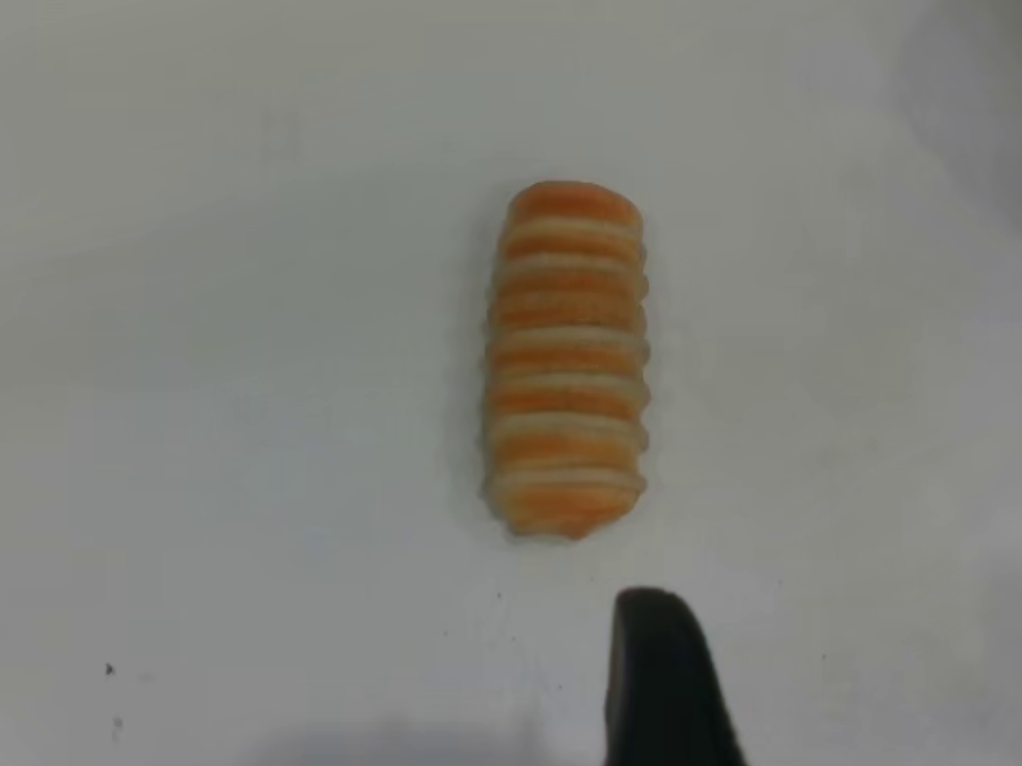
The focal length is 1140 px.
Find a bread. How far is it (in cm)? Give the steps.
Pixel: (567, 351)
Endpoints: (566, 183), (566, 537)
Apparent span = 537 - 183 = 354 px
Real span ≈ 14.8 cm
Depth = focal length * real span / apparent span = 1140 * 14.8 / 354 = 47.7 cm
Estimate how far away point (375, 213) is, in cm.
51.2
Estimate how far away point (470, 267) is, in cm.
50.4
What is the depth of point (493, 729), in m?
0.444
